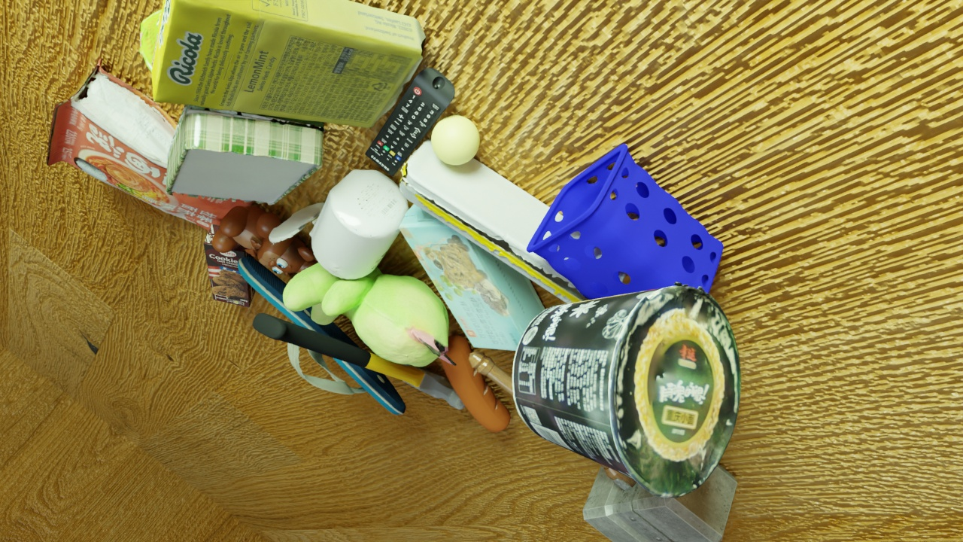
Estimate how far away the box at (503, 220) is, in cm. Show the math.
Edges: (400, 178), (584, 297)
Real size across the line of sight ~ 18.6 cm
Size in the image = sqrt((584 - 400)**2 + (297 - 178)**2) = 219 px
Focal length ~ 690 px
Depth = focal length * real size / size in the image = 690 * 18.6 / 219 = 58.6 cm
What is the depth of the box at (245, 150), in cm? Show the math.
Edges: (170, 148), (320, 166)
Real size across the line of sight ~ 14.2 cm
Size in the image = sqrt((320 - 170)**2 + (166 - 148)**2) = 151 px
Depth = focal length * real size / size in the image = 690 * 14.2 / 151 = 64.9 cm
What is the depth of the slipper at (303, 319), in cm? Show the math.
Edges: (241, 257), (405, 407)
Real size across the line of sight ~ 29.0 cm
Size in the image = sqrt((405 - 241)**2 + (407 - 257)**2) = 222 px
Depth = focal length * real size / size in the image = 690 * 29.0 / 222 = 90.1 cm
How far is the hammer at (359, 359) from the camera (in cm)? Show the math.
Edges: (253, 319), (459, 396)
Real size across the line of sight ~ 25.2 cm
Size in the image = sqrt((459 - 253)**2 + (396 - 319)**2) = 220 px
Depth = focal length * real size / size in the image = 690 * 25.2 / 220 = 79.0 cm
